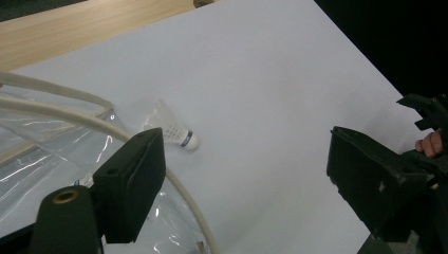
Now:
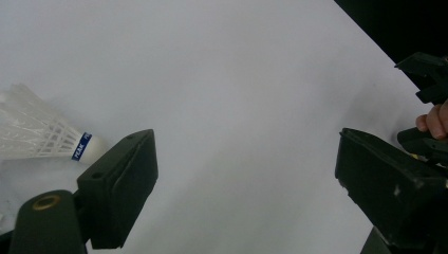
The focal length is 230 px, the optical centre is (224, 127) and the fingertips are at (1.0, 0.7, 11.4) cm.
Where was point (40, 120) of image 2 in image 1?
[166, 120]
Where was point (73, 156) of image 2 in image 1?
[182, 143]
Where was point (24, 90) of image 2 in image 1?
[162, 102]
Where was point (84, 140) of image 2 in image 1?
[189, 134]
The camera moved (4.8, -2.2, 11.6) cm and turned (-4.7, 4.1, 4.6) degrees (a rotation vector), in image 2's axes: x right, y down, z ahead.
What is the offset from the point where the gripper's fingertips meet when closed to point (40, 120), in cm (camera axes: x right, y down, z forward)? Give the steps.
In image 1: (166, 120)
Lens distortion: small
Corrected for the turn = (166, 120) rotated by (4.7, -4.1, -4.6) degrees = (147, 106)
Disparity in x = 147 − 40 = 107 px
Pixels from centre = 147 − 224 = -77 px
Depth = (focal length × move right − pixels from centre × move ahead) / disparity = (230 × 4.8 − (-77) × 11.6) / 107 = (1104 − (-893.2)) / 107 = 1997.2 / 107 = 18.7 cm
Right of the camera = (x − centre x) × depth / focal length = (40 − 224) × 18.7 / 230 = -15.0 cm
Down from the camera = (y − centre y) × depth / focal length = (120 − 127) × 18.7 / 230 = -0.6 cm
From the fingertips = (right, down, depth) − fingertips = (-15.0, -0.6, 18.7) − (1.0, 0.7, 11.4) = (-16.0, -1.3, 7.3) cm
Is that point where the fingertips would close? no
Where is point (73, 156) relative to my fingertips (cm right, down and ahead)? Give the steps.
In image 1: (182, 143)
Lens distortion: small
Corrected for the turn = (182, 143) rotated by (4.7, -4.1, -4.6) degrees = (166, 128)
Disparity in x = 166 − 73 = 93 px
Pixels from centre = 166 − 224 = -58 px
Depth = (focal length × move right − pixels from centre × move ahead) / disparity = (230 × 4.8 − (-58) × 11.6) / 93 = (1104 − (-672.8)) / 93 = 1776.8 / 93 = 19.1 cm
Right of the camera = (x − centre x) × depth / focal length = (73 − 224) × 19.1 / 230 = -12.5 cm
Down from the camera = (y − centre y) × depth / focal length = (156 − 127) × 19.1 / 230 = 2.4 cm
From the fingertips = (right, down, depth) − fingertips = (-12.5, 2.4, 19.1) − (1.0, 0.7, 11.4) = (-13.5, 1.7, 7.7) cm
Is that point where the fingertips would close? no
